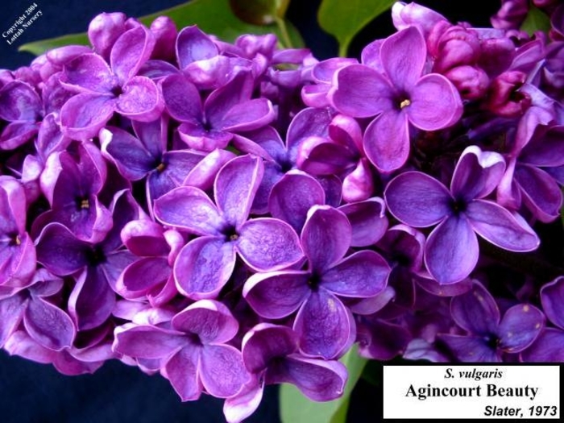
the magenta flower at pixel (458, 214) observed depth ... 19.1 centimeters.
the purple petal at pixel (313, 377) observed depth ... 19.0 centimeters.
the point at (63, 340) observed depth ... 19.8 centimeters.
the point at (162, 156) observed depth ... 19.6 centimeters.
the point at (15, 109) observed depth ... 20.8 centimeters.
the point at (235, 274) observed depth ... 19.0 centimeters.
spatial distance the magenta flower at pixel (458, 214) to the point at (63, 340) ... 6.6 centimeters.
